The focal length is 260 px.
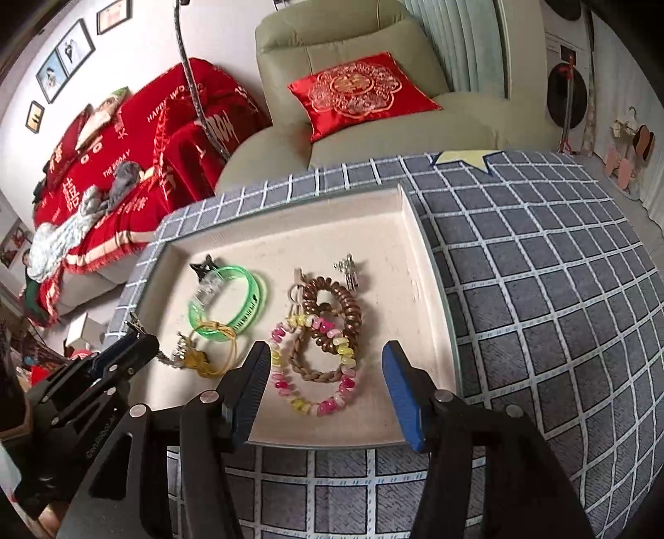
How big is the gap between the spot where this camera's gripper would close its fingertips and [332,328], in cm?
3.5

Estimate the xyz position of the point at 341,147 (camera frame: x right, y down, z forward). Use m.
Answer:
(0.042, -0.343, 0.579)

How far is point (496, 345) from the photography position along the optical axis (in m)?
0.15

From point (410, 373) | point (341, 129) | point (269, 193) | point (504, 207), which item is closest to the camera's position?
point (410, 373)

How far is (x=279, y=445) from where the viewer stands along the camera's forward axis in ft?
0.39

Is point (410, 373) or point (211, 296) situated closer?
point (410, 373)

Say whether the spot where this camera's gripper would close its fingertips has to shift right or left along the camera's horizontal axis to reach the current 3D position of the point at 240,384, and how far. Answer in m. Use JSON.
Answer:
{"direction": "left", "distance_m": 0.032}

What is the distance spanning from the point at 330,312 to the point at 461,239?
13.7cm

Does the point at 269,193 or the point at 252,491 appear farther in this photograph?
the point at 269,193

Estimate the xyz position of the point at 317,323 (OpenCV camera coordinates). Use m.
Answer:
(-0.005, 0.026, 0.167)

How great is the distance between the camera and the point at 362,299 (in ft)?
0.64

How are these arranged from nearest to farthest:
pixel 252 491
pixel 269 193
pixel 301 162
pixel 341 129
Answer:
pixel 252 491 < pixel 269 193 < pixel 301 162 < pixel 341 129

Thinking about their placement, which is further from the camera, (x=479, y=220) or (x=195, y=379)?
(x=479, y=220)

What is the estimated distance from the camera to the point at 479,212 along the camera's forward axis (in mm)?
219

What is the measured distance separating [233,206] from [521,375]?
0.39m

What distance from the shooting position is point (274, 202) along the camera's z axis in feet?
1.06

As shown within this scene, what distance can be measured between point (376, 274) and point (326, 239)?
66 mm

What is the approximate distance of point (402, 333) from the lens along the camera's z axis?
0.17m

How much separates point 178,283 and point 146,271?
101 millimetres

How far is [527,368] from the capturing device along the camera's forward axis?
12.8cm

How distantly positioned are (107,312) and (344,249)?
1.79 metres

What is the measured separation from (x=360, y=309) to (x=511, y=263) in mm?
139

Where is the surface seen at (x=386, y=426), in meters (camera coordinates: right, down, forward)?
(0.038, 0.090, 0.139)

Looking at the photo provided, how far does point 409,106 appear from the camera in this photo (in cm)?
59.2

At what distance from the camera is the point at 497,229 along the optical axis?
20.1 cm

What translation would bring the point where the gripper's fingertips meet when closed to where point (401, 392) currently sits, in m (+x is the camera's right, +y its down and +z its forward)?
(0.028, 0.004, -0.043)

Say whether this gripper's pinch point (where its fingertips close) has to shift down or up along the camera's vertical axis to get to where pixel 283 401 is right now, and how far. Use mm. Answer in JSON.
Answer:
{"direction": "down", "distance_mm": 47}
